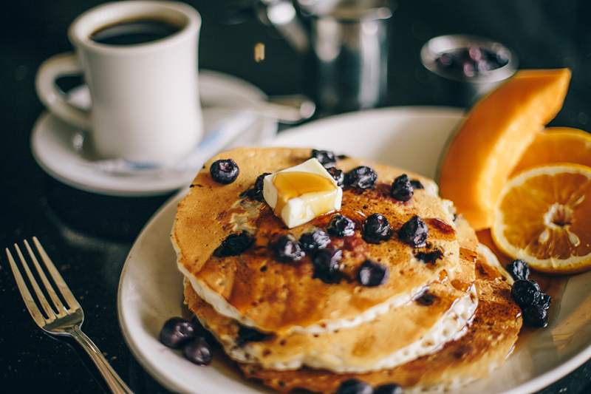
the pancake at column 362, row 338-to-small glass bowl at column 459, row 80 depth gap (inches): 7.9
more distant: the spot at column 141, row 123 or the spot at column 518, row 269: spot at column 141, row 123
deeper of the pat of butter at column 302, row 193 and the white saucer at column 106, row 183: white saucer
